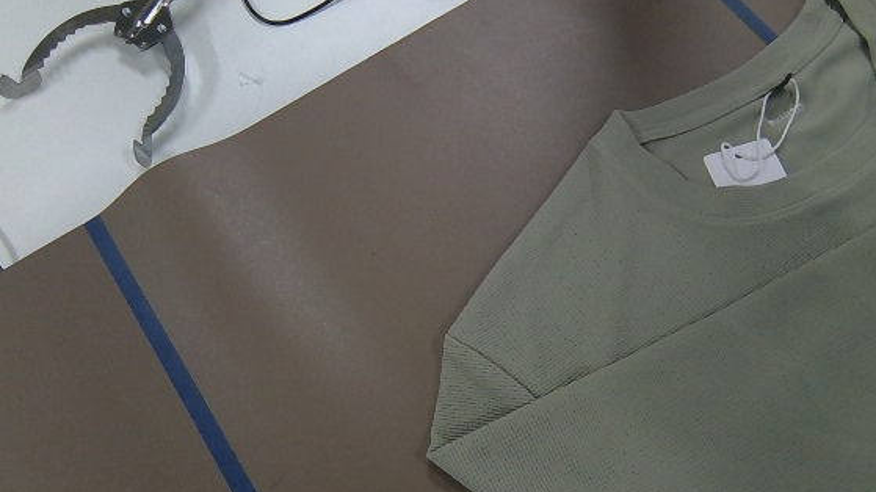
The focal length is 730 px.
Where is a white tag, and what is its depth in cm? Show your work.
Position in the image: (749, 157)
Edge pixels: (712, 176), (778, 156)
Apparent size = √((778 - 712)² + (176 - 156)²) = 69 px
True size ≈ 4.1 cm
Distance from the camera = focal length · true size / apparent size = 730 · 4.1 / 69 = 43.4 cm
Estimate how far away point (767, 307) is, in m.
0.386
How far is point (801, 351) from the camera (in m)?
0.377
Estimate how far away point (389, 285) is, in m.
0.400
